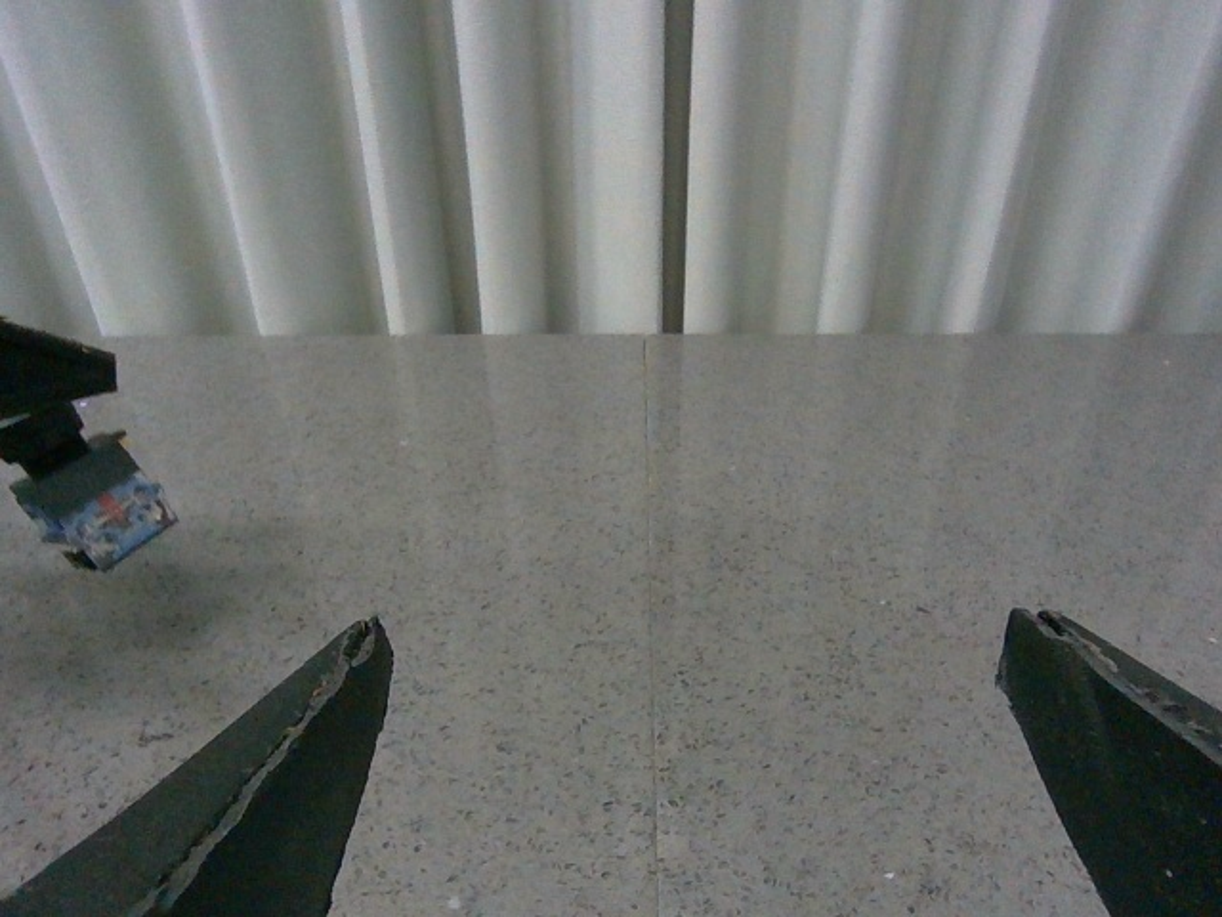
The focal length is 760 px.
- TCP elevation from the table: 162 millimeters
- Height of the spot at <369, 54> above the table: 212 millimeters
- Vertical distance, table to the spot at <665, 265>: 48 millimeters
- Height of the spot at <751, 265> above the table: 49 millimeters
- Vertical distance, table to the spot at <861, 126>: 164 millimeters
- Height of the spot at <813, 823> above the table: 0 millimeters
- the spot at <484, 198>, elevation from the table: 108 millimeters
